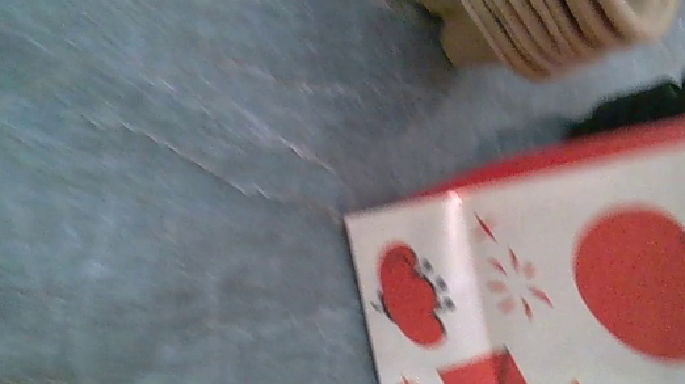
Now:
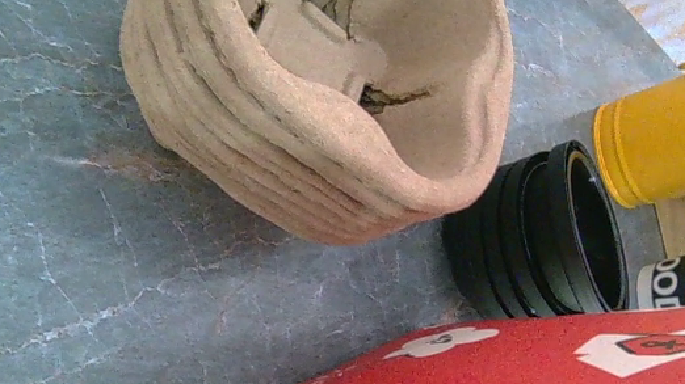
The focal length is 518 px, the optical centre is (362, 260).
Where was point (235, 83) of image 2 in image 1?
out of view
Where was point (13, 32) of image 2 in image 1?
out of view
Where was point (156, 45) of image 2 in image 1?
out of view
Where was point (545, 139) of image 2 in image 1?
hidden
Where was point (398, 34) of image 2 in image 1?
out of view
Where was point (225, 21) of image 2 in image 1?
out of view
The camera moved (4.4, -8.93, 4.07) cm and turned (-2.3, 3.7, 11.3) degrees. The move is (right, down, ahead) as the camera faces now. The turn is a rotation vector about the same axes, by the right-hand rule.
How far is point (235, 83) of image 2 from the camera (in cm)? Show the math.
Match in image 1: out of view, so can't triangulate
Depth: about 11.0 cm
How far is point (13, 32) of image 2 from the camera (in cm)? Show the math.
Match in image 1: out of view, so can't triangulate
Depth: about 15.5 cm
